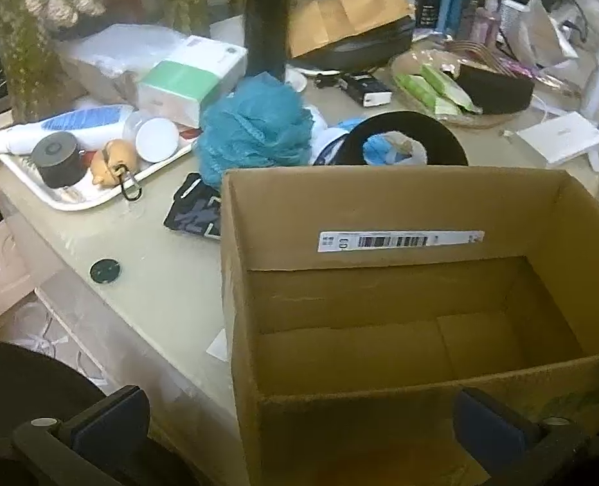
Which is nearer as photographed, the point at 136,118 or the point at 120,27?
the point at 136,118

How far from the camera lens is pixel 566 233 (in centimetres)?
30.9

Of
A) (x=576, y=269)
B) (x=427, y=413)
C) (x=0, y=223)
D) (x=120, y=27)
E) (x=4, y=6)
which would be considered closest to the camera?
(x=427, y=413)

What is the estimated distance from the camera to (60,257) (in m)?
0.429

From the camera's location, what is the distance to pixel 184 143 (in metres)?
0.532

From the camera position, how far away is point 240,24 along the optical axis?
0.831m

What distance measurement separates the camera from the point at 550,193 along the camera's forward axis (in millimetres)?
313

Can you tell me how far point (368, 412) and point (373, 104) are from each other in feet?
1.821

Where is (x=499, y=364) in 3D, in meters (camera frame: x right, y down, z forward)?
(0.164, 0.097, 0.356)

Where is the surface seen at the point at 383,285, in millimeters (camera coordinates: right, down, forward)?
(62, 31, 346)

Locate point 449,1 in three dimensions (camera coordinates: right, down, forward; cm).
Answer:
(29.6, -48.8, 83.3)

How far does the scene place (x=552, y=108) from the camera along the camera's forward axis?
70.0cm

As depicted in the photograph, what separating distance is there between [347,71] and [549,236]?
46.4cm

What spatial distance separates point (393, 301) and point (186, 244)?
0.672 ft

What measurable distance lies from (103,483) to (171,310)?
337 millimetres

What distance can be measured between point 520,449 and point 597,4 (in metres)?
1.311

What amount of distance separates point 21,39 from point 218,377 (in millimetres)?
453

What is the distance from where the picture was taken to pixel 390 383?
0.344 metres

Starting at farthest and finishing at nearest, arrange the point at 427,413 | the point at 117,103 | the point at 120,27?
the point at 120,27 > the point at 117,103 > the point at 427,413

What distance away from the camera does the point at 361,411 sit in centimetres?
17.0

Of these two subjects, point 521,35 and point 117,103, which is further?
point 521,35

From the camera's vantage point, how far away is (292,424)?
0.557ft

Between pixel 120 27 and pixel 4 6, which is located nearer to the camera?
pixel 4 6
